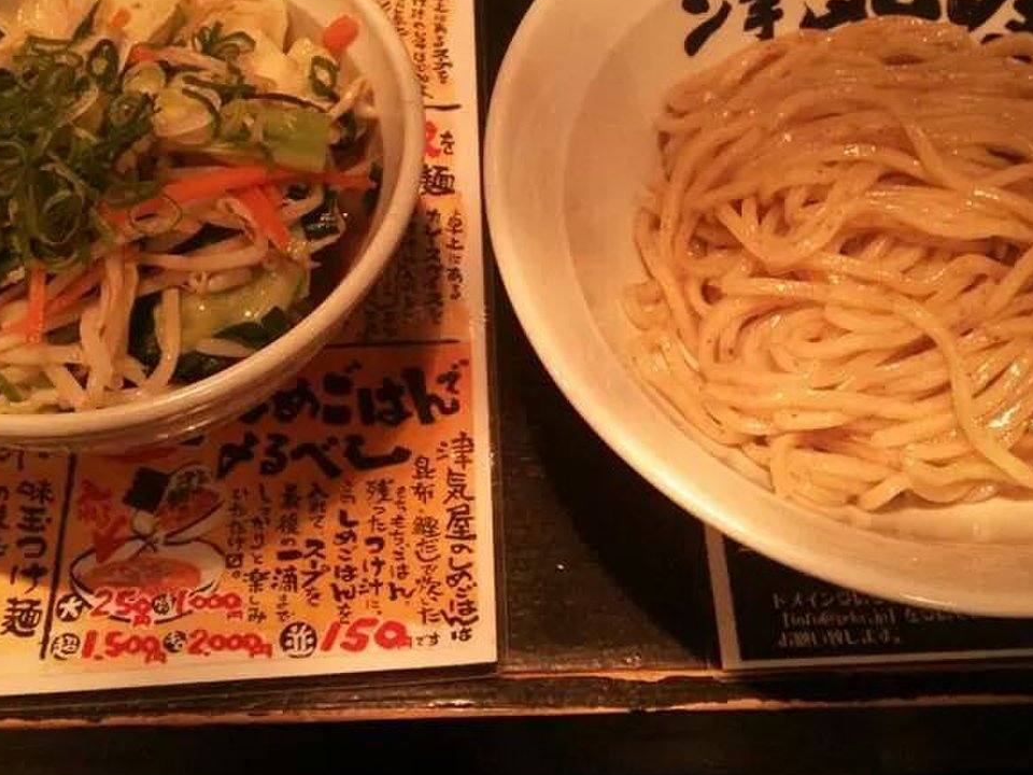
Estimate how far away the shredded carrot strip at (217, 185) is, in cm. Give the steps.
Endpoints: (161, 193), (271, 173)
Physical size ≈ 2.6 cm
Apparent size = √((271 − 161)² + (193 − 173)²) = 112 px
Focal length ≈ 1610 px
Depth = focal length × physical size / apparent size = 1610 × 2.6 / 112 = 37.4 cm
